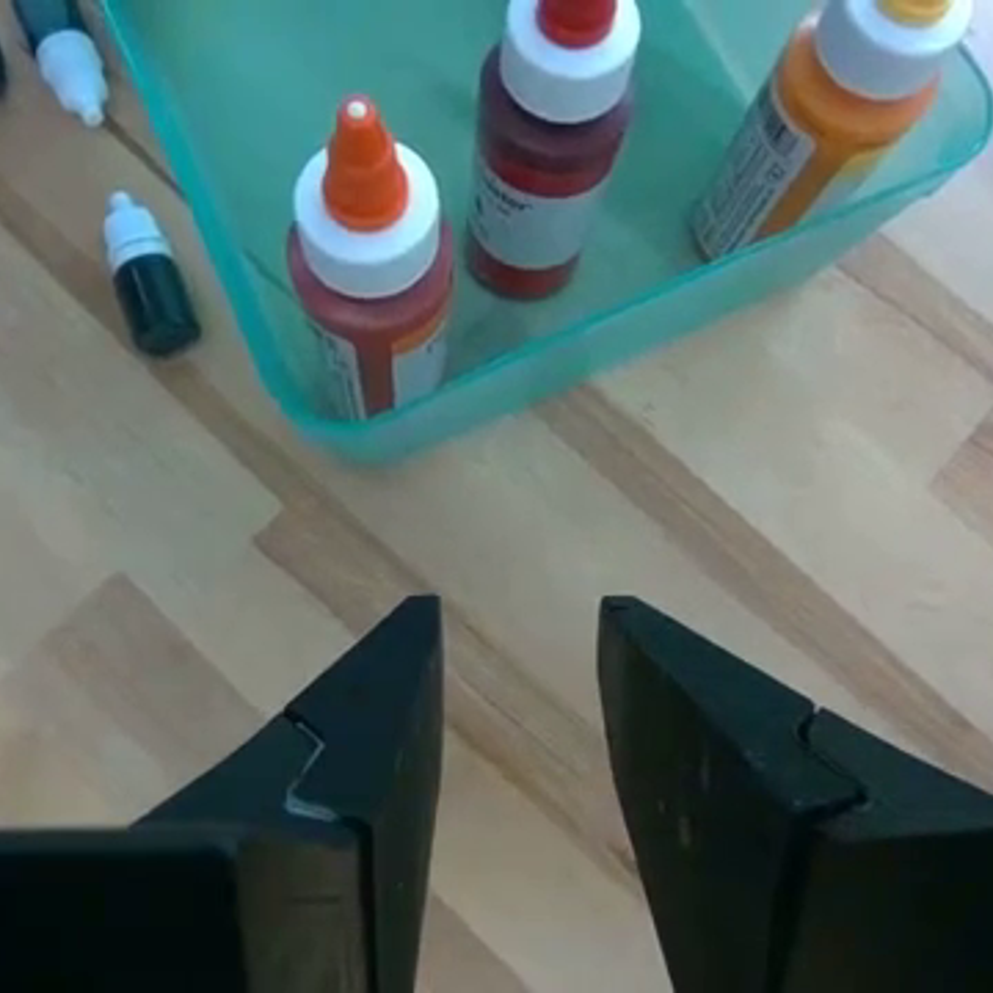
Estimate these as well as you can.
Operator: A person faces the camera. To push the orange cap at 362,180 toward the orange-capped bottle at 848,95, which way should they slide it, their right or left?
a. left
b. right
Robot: a. left
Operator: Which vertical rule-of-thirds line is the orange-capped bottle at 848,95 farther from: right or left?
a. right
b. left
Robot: b. left
